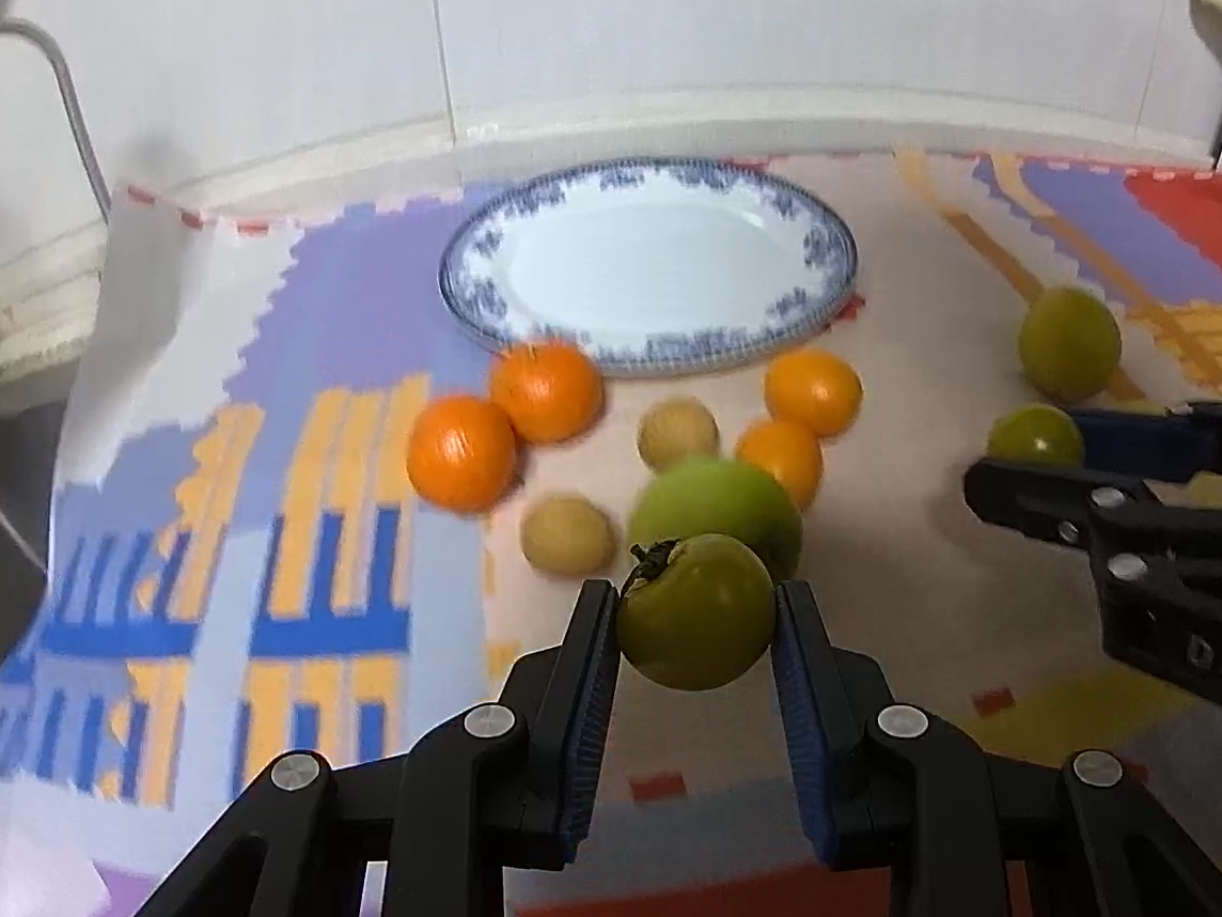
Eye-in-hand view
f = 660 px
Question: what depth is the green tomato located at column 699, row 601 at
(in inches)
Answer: 4.1 inches.

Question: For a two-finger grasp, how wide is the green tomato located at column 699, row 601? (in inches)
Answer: 1.0 inches.

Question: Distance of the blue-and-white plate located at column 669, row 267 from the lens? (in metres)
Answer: 0.334 metres.

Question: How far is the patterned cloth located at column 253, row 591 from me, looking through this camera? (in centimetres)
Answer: 19.2 centimetres.

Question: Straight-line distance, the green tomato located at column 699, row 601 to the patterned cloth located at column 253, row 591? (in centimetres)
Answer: 18.3 centimetres.

